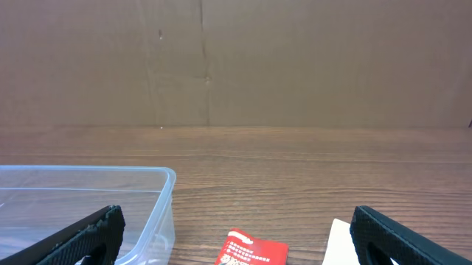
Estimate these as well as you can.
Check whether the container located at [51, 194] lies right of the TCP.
No.
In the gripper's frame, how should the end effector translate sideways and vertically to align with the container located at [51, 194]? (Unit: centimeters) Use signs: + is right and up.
(-24.1, -13.5)
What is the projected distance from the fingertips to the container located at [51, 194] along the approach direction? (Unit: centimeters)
17.6
